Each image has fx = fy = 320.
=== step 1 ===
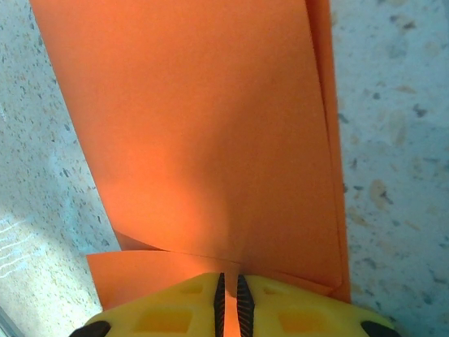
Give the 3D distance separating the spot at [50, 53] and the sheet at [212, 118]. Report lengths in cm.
roughly 8.4 centimetres
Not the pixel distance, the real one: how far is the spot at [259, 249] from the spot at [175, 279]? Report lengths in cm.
I'd say 4.6 centimetres.
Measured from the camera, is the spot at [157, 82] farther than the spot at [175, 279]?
No.
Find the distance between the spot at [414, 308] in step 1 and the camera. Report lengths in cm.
It's about 6.1 centimetres away.
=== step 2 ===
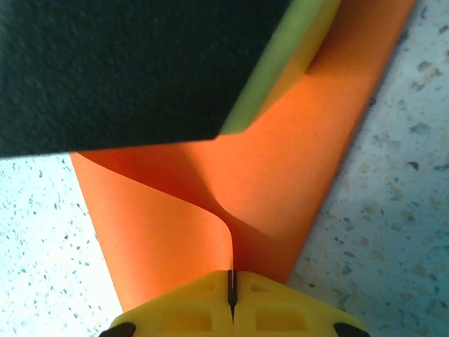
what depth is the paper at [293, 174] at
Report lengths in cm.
About 8.4 centimetres.
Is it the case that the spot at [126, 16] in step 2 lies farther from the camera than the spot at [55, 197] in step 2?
No.
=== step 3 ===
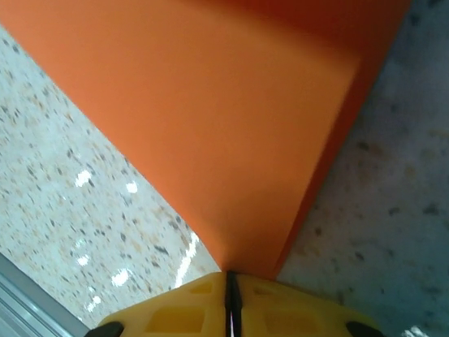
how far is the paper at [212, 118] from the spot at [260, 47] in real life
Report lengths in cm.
Somewhere around 1.9 centimetres.
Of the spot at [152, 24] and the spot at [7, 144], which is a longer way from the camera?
I'd go with the spot at [7, 144].
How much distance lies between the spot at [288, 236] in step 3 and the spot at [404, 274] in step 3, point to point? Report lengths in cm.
The distance is about 2.4 centimetres.
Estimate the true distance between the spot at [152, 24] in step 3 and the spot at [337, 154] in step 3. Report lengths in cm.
About 4.8 centimetres, straight-line.
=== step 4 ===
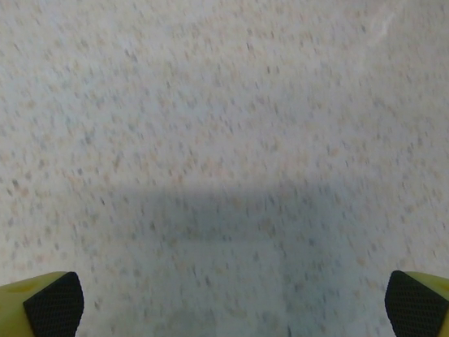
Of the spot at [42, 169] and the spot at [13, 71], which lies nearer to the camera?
The spot at [42, 169] is closer to the camera.
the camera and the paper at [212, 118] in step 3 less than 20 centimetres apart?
Yes.
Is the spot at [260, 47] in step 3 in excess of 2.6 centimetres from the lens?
Yes.
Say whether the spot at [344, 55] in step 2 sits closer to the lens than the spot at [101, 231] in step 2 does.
Yes.
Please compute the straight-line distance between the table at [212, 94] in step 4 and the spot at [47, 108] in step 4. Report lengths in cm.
Estimated: 10.2 centimetres.
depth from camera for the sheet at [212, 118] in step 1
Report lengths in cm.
The sheet at [212, 118] in step 1 sits about 8.1 centimetres away.
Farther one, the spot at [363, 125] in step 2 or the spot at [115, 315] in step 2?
That's the spot at [115, 315] in step 2.
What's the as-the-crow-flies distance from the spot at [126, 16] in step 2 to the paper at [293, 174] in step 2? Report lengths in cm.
It's about 6.0 centimetres.
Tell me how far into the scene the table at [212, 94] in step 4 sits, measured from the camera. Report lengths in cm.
Depth: 21.4 centimetres.
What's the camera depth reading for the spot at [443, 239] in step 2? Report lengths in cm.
About 7.0 centimetres.
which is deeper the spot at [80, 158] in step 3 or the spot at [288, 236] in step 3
The farther one is the spot at [80, 158] in step 3.
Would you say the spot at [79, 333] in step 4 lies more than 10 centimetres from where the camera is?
Yes.
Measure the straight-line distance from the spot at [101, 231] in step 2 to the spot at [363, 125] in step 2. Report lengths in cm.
10.2 centimetres
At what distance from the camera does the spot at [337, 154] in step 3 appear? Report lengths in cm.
6.0 centimetres.
